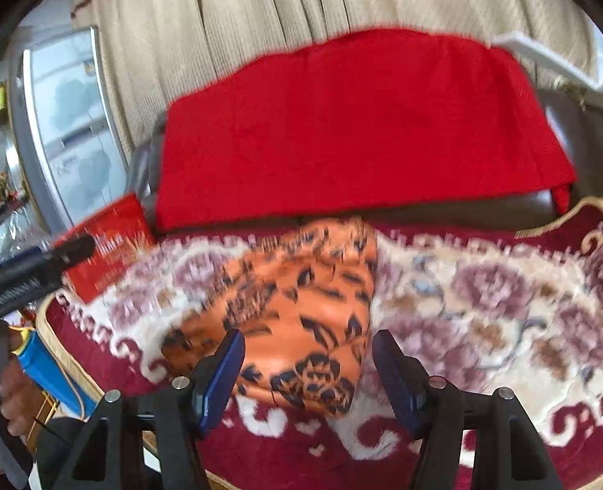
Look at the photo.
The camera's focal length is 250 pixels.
The camera sees the surface at (509,246) at a depth of 350 millimetres.
Of the surface at (172,147) and the surface at (476,335), the more distant from the viewpoint is the surface at (172,147).
Between the surface at (275,208) and the surface at (140,127), the one lying at greater depth is the surface at (140,127).
The camera's distance to the surface at (314,315) comes out to 239 millimetres.
